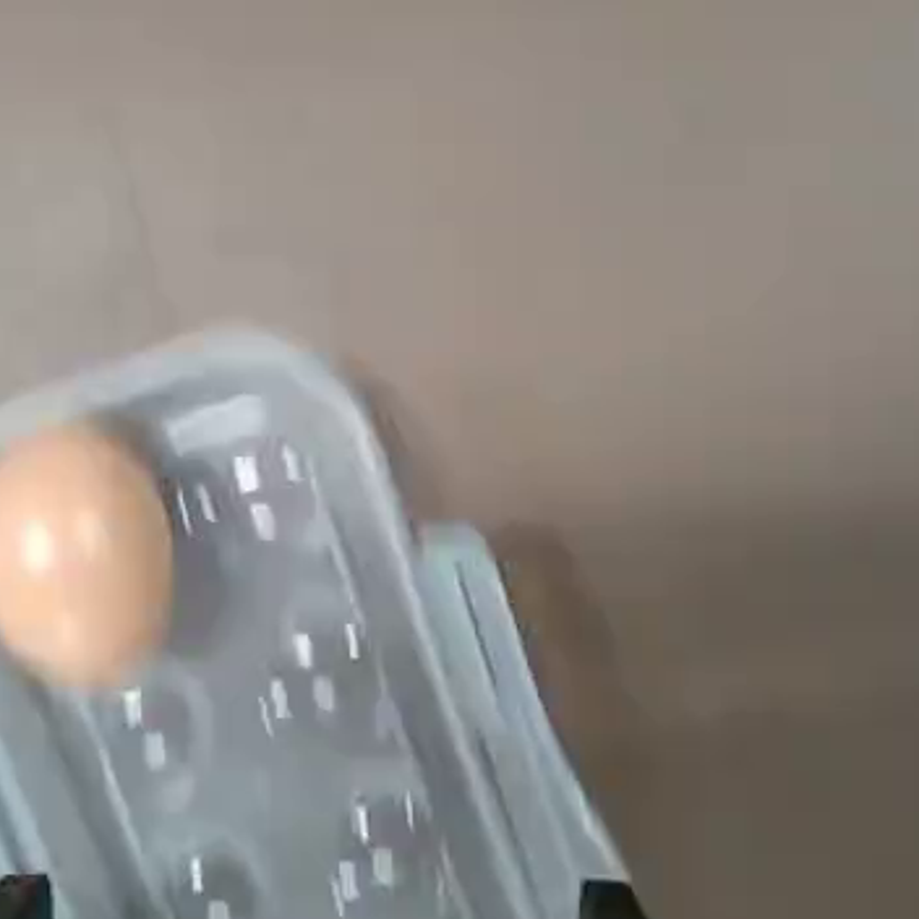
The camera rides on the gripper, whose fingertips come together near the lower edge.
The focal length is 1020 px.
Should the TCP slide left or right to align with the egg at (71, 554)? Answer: Left, I think.
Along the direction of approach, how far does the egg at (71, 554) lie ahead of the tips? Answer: Close to 59mm.
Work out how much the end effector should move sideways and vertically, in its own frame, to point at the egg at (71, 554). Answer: It's 55mm to the left and 48mm up.
